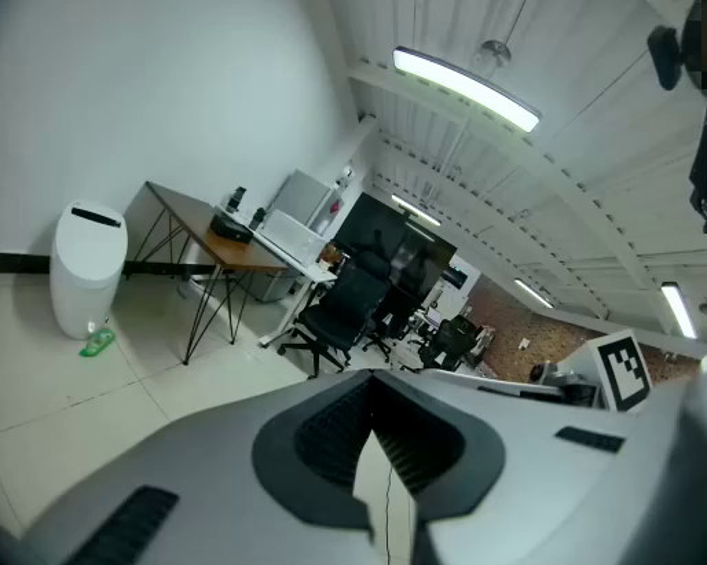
> Which one is more distant from the lens: the point at x=491, y=305 or the point at x=460, y=347?
[A] the point at x=460, y=347
[B] the point at x=491, y=305
[B]
> Roughly how far is the table at x=219, y=242 from the point at x=491, y=305 in the actual scene?
[A] 3.17m
[B] 5.23m
[B]
> For this image, determine the depth of the table at x=219, y=242.
[A] 1.00m
[B] 1.98m
[A]
